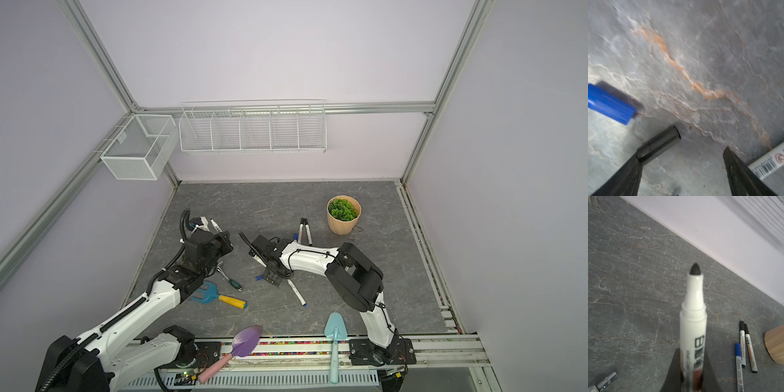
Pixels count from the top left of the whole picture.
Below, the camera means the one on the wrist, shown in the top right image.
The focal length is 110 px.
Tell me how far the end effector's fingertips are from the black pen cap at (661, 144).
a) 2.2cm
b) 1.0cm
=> a
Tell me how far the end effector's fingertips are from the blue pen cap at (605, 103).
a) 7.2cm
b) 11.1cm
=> a
